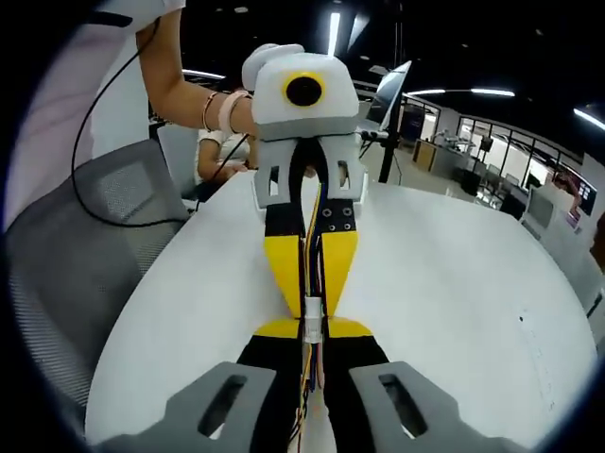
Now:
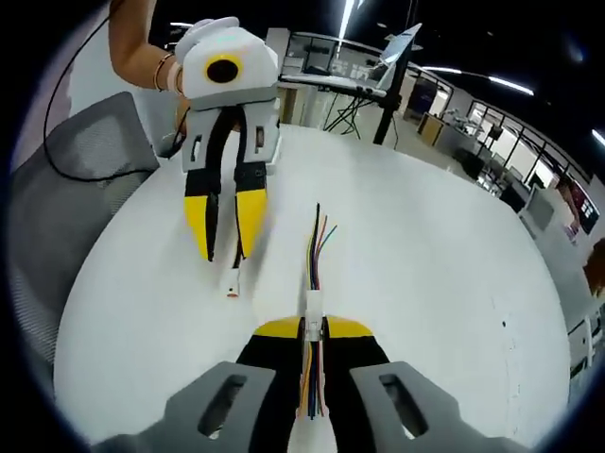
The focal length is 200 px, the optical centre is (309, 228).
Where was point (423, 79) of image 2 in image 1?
[411, 105]
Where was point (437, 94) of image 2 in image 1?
[425, 118]
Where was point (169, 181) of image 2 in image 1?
[206, 231]
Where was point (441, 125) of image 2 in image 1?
[434, 149]
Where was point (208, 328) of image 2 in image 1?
hidden
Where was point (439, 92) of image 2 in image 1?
[426, 116]
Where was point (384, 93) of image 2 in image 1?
[386, 134]
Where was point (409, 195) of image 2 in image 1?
[422, 226]
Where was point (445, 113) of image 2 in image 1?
[436, 136]
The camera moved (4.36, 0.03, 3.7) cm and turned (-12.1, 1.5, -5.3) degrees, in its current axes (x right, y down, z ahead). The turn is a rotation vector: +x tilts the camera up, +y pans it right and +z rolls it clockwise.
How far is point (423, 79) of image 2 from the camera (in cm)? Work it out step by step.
Match in image 1: (411, 105)
Lens distortion: too large to triangulate
Depth by eye ≈ 381.4 cm
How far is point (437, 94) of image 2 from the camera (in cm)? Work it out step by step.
Match in image 1: (425, 118)
Lens distortion: too large to triangulate
Depth by eye ≈ 394.1 cm
